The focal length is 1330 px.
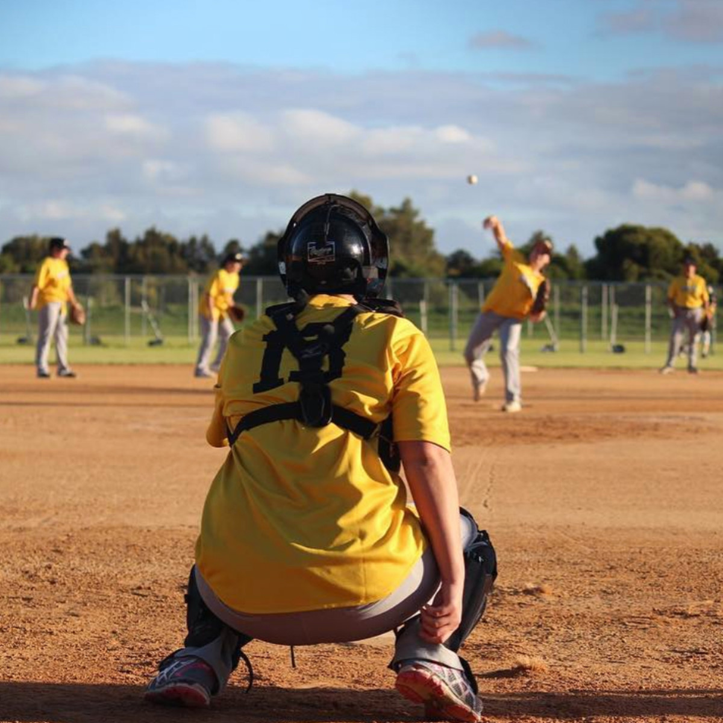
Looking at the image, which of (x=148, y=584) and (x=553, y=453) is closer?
(x=148, y=584)

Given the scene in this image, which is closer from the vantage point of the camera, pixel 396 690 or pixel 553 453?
pixel 396 690

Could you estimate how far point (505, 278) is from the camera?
52.6ft

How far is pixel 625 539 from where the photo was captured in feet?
26.0

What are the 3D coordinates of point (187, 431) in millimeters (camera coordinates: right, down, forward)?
(-1815, 733, 13867)

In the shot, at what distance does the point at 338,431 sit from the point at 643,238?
59353 millimetres

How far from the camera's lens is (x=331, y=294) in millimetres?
4246

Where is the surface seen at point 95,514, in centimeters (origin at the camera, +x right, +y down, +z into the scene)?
(-175, 100, 873)

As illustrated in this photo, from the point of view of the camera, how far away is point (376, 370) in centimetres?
387

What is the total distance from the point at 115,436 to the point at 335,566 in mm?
9911

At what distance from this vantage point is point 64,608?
6.05 m

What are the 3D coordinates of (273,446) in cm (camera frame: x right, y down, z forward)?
(-26, 25, 391)

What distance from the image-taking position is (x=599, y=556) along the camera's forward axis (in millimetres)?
7383

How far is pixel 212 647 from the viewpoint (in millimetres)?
4230

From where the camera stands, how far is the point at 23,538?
7812mm

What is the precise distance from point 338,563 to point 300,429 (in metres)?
0.41

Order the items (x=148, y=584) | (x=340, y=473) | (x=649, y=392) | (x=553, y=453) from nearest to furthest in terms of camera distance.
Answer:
(x=340, y=473) < (x=148, y=584) < (x=553, y=453) < (x=649, y=392)

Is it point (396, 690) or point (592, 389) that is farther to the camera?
point (592, 389)

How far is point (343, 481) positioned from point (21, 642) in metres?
2.15

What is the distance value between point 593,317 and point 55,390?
26417mm

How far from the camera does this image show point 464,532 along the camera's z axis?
14.0ft

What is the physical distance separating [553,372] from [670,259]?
37.6 metres

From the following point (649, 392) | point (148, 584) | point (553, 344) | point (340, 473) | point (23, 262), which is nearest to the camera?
point (340, 473)
